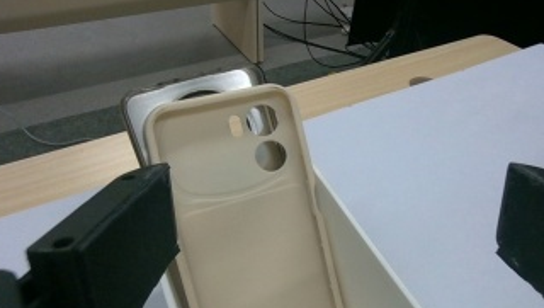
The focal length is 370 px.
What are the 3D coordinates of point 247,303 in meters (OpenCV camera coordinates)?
(-0.013, 0.083, 0.207)

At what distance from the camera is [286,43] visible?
1.99 m

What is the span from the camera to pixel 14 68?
1805 millimetres

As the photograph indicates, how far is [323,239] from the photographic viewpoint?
0.22 meters

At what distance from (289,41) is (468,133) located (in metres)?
1.71

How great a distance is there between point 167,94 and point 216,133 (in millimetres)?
32

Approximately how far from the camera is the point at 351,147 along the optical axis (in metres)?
0.37

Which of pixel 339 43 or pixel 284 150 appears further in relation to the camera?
pixel 339 43

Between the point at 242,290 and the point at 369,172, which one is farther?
the point at 369,172

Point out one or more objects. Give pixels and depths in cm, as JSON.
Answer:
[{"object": "beige phone case", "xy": [249, 223], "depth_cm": 20.9}, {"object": "silver phone", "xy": [189, 89], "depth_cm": 19.8}]

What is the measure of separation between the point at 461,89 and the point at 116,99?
58.25 inches

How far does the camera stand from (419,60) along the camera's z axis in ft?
1.83

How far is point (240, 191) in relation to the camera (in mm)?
209

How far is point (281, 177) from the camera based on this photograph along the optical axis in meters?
0.21

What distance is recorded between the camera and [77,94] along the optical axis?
5.424ft

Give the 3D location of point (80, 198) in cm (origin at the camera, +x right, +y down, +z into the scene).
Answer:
(-16.2, 3.8, 33.1)

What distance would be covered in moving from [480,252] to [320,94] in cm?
27.5

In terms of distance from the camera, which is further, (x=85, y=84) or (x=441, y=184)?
(x=85, y=84)
